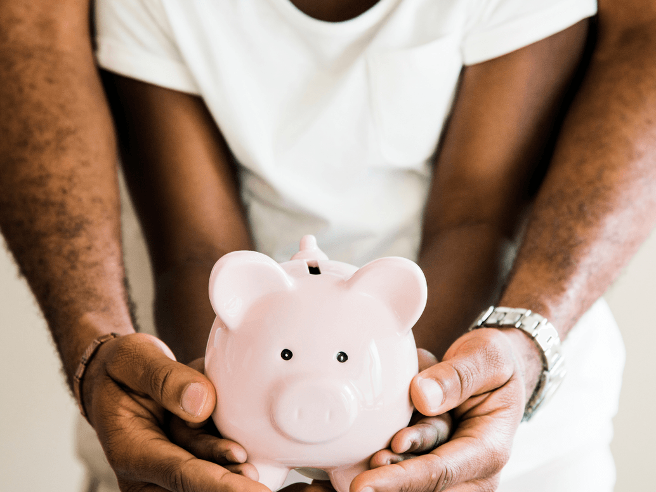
[request] Estimate the camera's range to the brown beaded bracelet at (82,369). Give it in centimetres. Just the number.
[reply] 64.7
[request] Calculate the distance from the silver wristwatch at (541,339) to the point at (474,459). Give it in centimetres. Just the number.
[reply] 14.3
[request] Need the closer of the pink piggy bank at (313,360) and the silver wristwatch at (541,339) to the camera.
[reply] pink piggy bank
[request] Measure the point at (162,249) to the pink piggy bank at (313,360), straight line. Give it in centimetres. Just the number.
[reply] 33.9
[request] The point at (589,244) farther than the point at (474,459) by? Give it in centimetres. Just the number.
[reply] 20.2
[request] What distance separates the point at (620,98) from the camera? Give it in centimetres. Just the number.
[reply] 79.3
